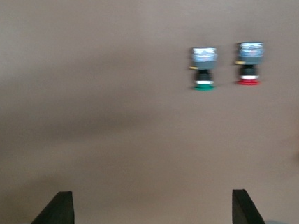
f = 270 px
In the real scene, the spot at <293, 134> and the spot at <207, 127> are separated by 17.8 cm, point to point.
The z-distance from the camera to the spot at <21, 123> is 54.8 cm.
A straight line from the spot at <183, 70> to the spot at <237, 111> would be 13.4 cm long.
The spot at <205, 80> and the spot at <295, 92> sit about 18.5 cm from each other.
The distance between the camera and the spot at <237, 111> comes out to 52.1 cm.
